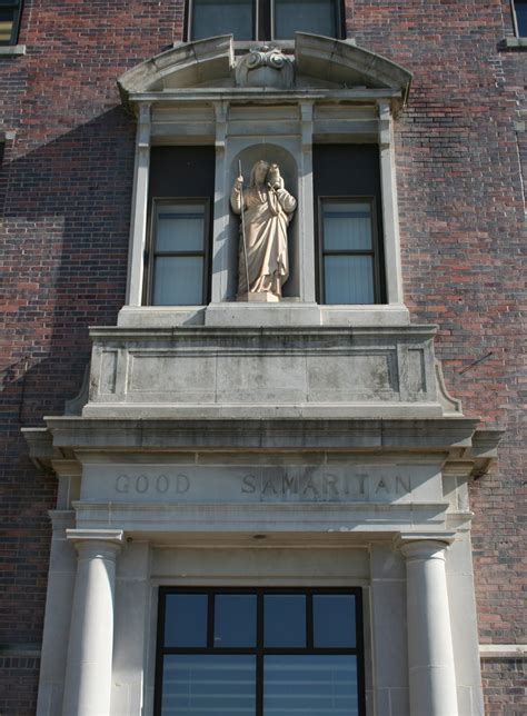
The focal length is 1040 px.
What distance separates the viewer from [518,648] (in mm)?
11148

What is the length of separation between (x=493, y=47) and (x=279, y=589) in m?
8.01

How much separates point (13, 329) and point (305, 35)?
5.41 metres

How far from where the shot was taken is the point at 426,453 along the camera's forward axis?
37.1ft

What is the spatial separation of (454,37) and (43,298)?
6722mm

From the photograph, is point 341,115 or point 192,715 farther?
point 341,115

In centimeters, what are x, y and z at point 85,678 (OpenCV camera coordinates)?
(-180, 324, 1049)

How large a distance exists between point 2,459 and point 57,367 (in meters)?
1.30

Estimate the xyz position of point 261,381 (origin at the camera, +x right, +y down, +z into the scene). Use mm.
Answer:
(-19, 271, 11781)

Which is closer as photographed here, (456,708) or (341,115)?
(456,708)

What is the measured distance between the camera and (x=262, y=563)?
11688 mm

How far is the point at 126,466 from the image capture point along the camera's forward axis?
11422 millimetres

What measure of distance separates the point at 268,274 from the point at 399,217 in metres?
1.97

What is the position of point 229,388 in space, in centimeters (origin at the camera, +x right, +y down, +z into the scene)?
(-38, 35, 1177)

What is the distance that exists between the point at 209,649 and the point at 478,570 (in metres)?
3.10

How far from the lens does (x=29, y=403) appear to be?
12.5 metres

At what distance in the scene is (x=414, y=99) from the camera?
14.1 metres

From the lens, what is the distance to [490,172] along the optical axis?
13.6 meters

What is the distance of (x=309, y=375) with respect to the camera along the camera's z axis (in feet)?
38.7

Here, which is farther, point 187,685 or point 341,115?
point 341,115

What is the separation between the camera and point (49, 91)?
565 inches
